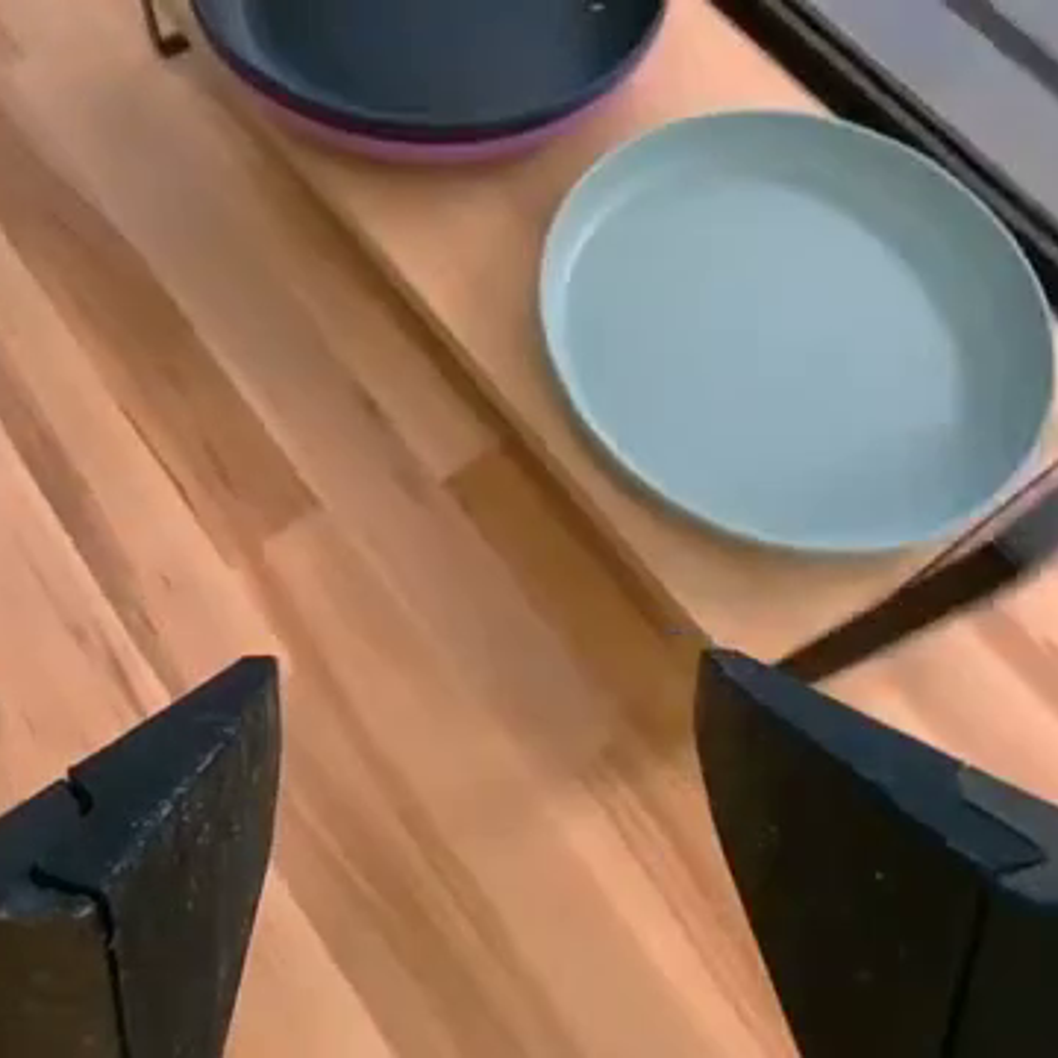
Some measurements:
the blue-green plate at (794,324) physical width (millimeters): 178
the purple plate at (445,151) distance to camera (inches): 14
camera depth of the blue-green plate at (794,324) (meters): 0.36
